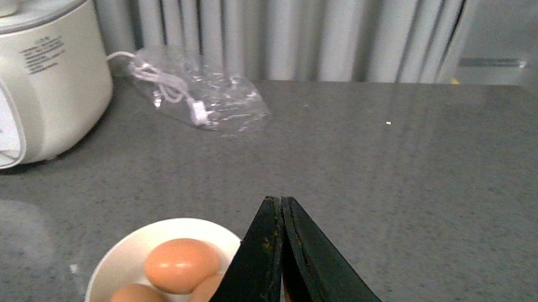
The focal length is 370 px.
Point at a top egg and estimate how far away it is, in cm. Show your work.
Pixel: (181, 263)
Endpoints: (149, 281), (215, 248)
Size in pixels = sqrt((215 - 149)^2 + (281 - 248)^2) = 74 px
Actual size ≈ 5.4 cm
Depth = focal length * actual size / size in pixels = 370 * 5.4 / 74 = 27.0 cm
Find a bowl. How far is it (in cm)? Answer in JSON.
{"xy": [119, 269], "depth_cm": 27.6}
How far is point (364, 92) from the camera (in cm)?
59.3
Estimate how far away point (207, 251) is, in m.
0.288
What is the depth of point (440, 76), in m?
0.628
